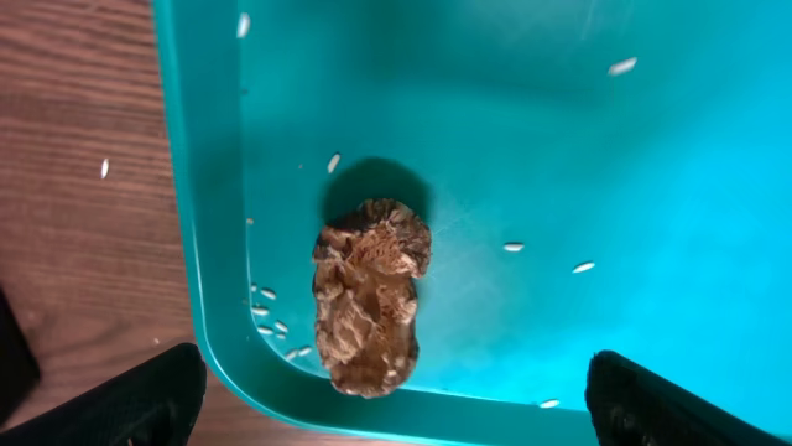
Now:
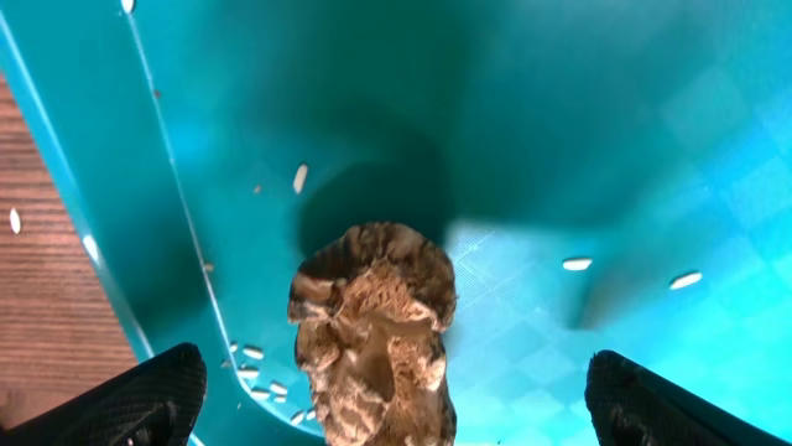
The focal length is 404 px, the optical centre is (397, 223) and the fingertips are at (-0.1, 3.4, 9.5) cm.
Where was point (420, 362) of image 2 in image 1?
[399, 301]
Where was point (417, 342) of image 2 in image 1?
[399, 288]
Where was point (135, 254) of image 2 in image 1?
[209, 206]
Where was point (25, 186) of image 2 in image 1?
[120, 143]
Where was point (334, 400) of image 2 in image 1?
[336, 321]
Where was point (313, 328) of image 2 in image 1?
[327, 269]
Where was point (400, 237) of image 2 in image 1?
[399, 208]
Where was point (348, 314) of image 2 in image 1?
[353, 262]
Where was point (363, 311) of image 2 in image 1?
[364, 261]
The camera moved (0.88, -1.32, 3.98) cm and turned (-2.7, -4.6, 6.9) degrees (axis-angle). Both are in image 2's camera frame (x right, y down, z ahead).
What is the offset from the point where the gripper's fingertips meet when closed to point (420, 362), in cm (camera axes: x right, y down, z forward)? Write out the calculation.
In image 1: (399, 301)
Lens distortion: small
With the camera's turn undone = (399, 301) rotated by (2.7, 4.6, -6.9) degrees = (440, 279)
Parallax in y = 279 - 362 = -83 px
Pixels from centre = 279 - 223 = 56 px
Depth = (focal length * move down - pixels from centre * move ahead) / parallax = (404 * (-1.32) - 56 * 3.98) / (-83) = (-533.28 - 222.88) / (-83) = -756.16 / (-83) = 9.1 cm
Right of the camera = (x - centre x) * depth / focal length = (420 - 397) * 9.1 / 404 = 0.5 cm
Down from the camera = (y - centre y) * depth / focal length = (362 - 223) * 9.1 / 404 = 3.1 cm
From the fingertips = (right, down, depth) - fingertips = (0.5, 3.1, 9.1) - (-0.1, 3.4, 9.5) = (0.6, -0.3, -0.4) cm
Between the fingers? yes
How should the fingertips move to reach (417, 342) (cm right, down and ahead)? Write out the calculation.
In image 1: (399, 288)
Lens distortion: small
With the camera's turn undone = (399, 288) rotated by (2.7, 4.6, -6.9) degrees = (438, 266)
Parallax in y = 266 - 342 = -76 px
Pixels from centre = 266 - 223 = 43 px
Depth = (focal length * move down - pixels from centre * move ahead) / parallax = (404 * (-1.32) - 43 * 3.98) / (-76) = (-533.28 - 171.14) / (-76) = -704.42 / (-76) = 9.3 cm
Right of the camera = (x - centre x) * depth / focal length = (417 - 397) * 9.3 / 404 = 0.5 cm
Down from the camera = (y - centre y) * depth / focal length = (342 - 223) * 9.3 / 404 = 2.7 cm
From the fingertips = (right, down, depth) - fingertips = (0.5, 2.7, 9.3) - (-0.1, 3.4, 9.5) = (0.6, -0.7, -0.2) cm
Between the fingers? yes
